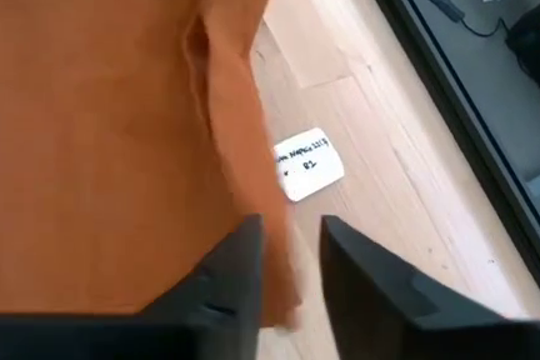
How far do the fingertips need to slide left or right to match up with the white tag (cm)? 2.1 right
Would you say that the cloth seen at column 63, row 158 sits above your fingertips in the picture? yes
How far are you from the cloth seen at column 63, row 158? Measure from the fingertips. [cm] 12.9
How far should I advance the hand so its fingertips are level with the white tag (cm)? 13.5
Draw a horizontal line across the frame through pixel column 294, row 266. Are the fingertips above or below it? above
